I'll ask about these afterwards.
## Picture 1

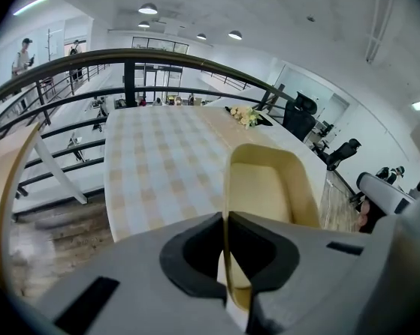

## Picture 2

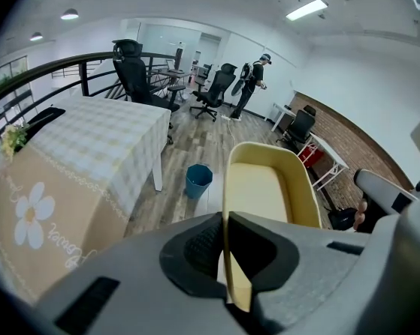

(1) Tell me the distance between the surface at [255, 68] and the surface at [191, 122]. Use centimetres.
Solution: 180.5 centimeters
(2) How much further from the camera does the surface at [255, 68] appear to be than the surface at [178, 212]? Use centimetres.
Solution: 78.4 centimeters
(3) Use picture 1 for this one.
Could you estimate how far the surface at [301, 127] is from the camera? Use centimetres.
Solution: 103.1 centimeters
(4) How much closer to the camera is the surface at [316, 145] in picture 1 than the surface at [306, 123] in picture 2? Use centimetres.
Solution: 104.1 centimeters
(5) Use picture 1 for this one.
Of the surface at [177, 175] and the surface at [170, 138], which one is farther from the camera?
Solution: the surface at [170, 138]
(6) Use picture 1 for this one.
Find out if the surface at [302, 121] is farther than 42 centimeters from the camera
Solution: yes
